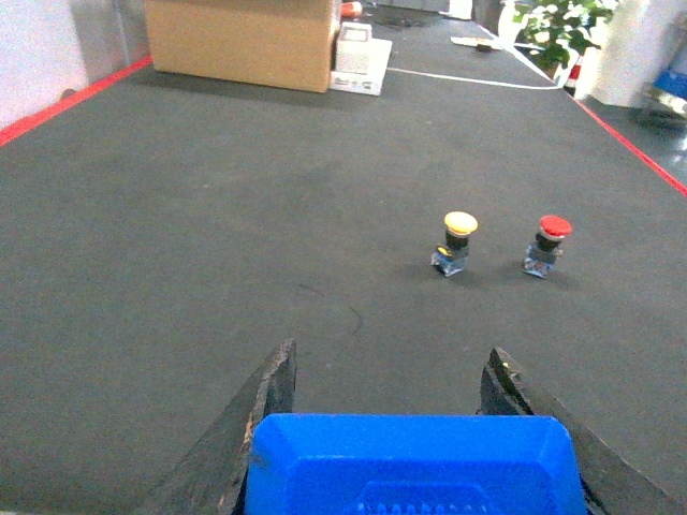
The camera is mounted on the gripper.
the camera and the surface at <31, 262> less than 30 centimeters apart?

Nope.

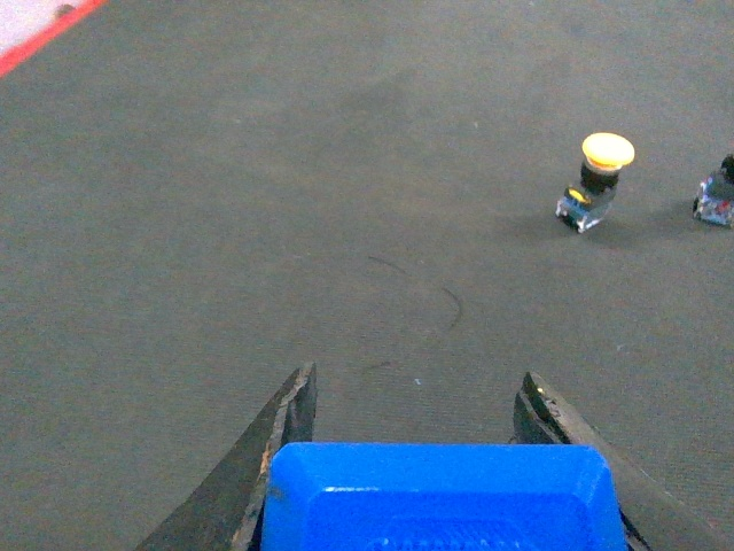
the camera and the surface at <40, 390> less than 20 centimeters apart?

Nope.

